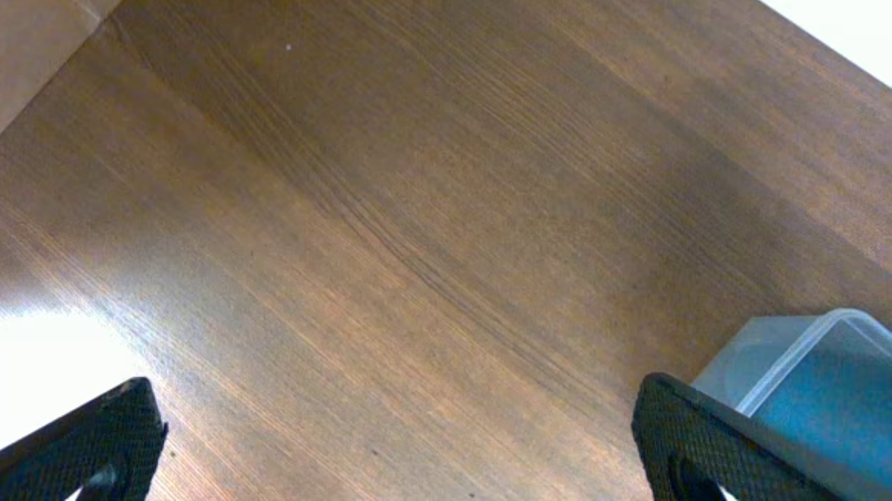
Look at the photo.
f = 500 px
Operator: Whether the container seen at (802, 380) is to the gripper's right.
Robot: Yes.
Operator: Depth to the container, please.
Robot: About 396 millimetres.
